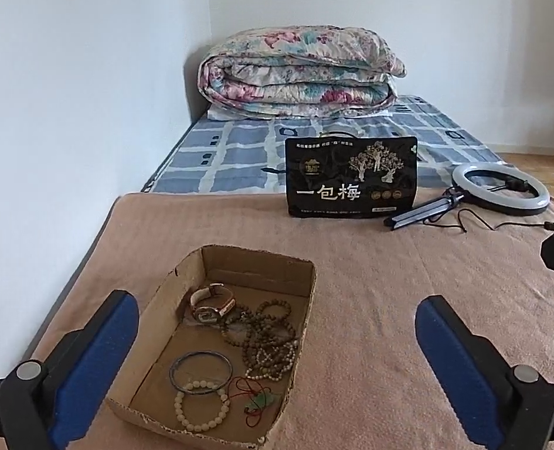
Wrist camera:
[request] What's the camera's distance to the black snack bag at pixel <352, 179>?
1. 0.622 meters
2. 1.026 meters
[reply] 1
[request] What's the camera's distance to the spot at pixel <180, 129>?
1. 0.562 meters
2. 0.274 meters
3. 2.369 meters
4. 1.154 meters
[reply] 4
[request] What's the camera's distance to the spot at pixel <369, 54>?
1. 1.110 meters
2. 2.311 meters
[reply] 1
[request] What's the camera's distance to the spot at pixel <414, 171>?
1. 0.203 meters
2. 0.607 meters
3. 0.421 meters
4. 0.292 meters
[reply] 2
[request] What's the camera's distance to the spot at pixel <408, 434>?
1. 0.170 meters
2. 0.303 meters
[reply] 2
[request] What's the camera's distance to the folded floral quilt at pixel <299, 73>?
1. 1.186 meters
2. 0.635 meters
3. 0.182 meters
4. 0.340 meters
[reply] 1
